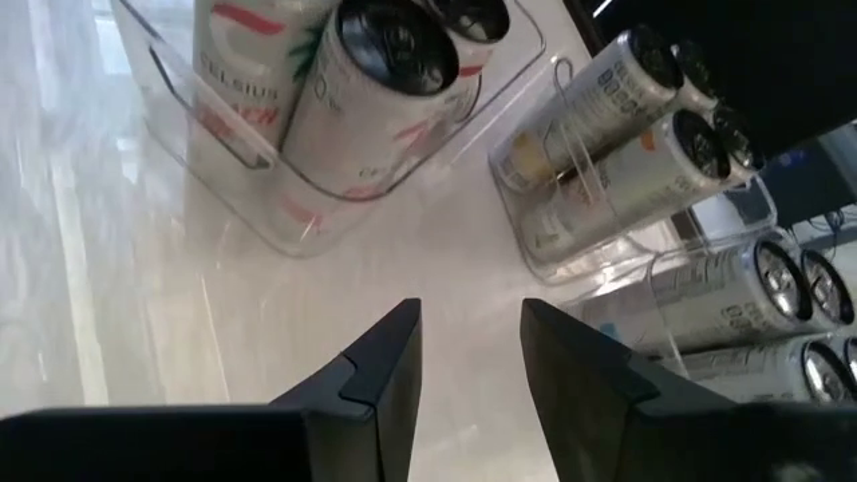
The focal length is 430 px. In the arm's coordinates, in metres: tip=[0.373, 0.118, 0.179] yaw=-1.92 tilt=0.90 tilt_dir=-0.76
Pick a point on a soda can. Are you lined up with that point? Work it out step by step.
Soda can: pixel (727, 300)
Where the gripper would land if lowered vertically: (313, 392)
Offset right in the image ≈ 0.218 m
Offset up in the image ≈ 0.052 m
Image right, in the arm's axes = (cos(yaw), sin(yaw)) = (cos(-1.92), sin(-1.92)) = (-0.342, -0.940)
Image up, in the arm's axes = (-sin(yaw), cos(yaw)) = (0.940, -0.342)
Move = offset right · image right + offset up · image up = 0.218 · (-0.342, -0.940) + 0.052 · (0.940, -0.342) = (-0.026, -0.223) m
New position = tip + move = (0.373, 0.118) + (-0.026, -0.223) = (0.347, -0.105) m
Length of the move = √((-0.026)² + (-0.223)²) = 0.225 m
Lined up (within 0.02 m)? 0.225 ≥ 0.02, so no
